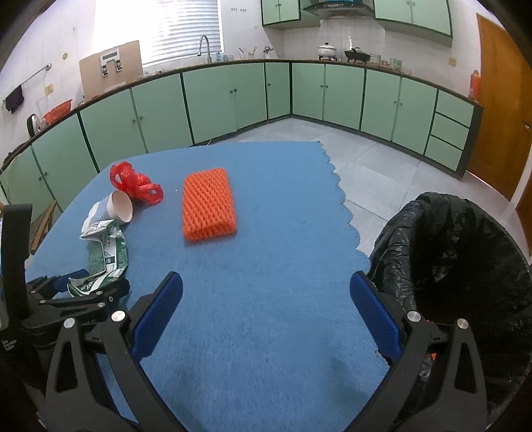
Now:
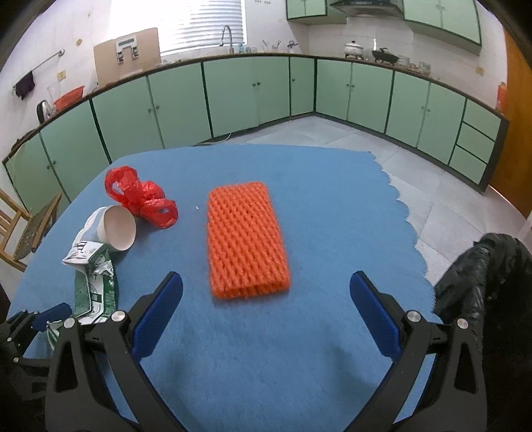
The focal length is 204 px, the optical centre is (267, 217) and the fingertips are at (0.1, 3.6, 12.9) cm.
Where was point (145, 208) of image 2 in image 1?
[139, 191]
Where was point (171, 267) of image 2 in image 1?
[158, 231]
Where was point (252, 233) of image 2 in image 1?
[211, 198]
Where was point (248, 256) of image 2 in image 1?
[207, 210]
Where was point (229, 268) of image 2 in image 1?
[194, 218]
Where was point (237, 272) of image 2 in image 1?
[199, 220]
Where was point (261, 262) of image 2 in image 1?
[215, 212]
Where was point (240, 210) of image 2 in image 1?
[205, 185]
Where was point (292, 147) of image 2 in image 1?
[255, 143]
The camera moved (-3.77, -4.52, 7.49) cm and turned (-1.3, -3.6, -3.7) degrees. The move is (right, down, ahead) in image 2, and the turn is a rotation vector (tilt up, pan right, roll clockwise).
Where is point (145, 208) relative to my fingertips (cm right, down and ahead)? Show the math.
In image 1: (139, 191)
Lens distortion: too large to triangulate
Depth by eye ≈ 18.2 cm
Right of the camera ≈ -12.5 cm
Down from the camera ≈ -0.9 cm
From the fingertips = (right, down, depth) - fingertips = (-12.5, -0.9, 18.2) - (0.1, 3.6, 12.9) = (-12.6, -4.5, 5.3) cm
If I closed now, would that point be between the fingertips? no
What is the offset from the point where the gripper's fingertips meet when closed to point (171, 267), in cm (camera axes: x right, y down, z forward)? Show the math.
In image 1: (158, 231)
Lens distortion: too large to triangulate
Depth by eye ≈ 16.7 cm
Right of the camera ≈ -8.7 cm
Down from the camera ≈ 4.5 cm
From the fingertips = (right, down, depth) - fingertips = (-8.7, 4.5, 16.7) - (0.1, 3.6, 12.9) = (-8.8, 0.9, 3.8) cm
If I closed now, would that point be between the fingertips? no
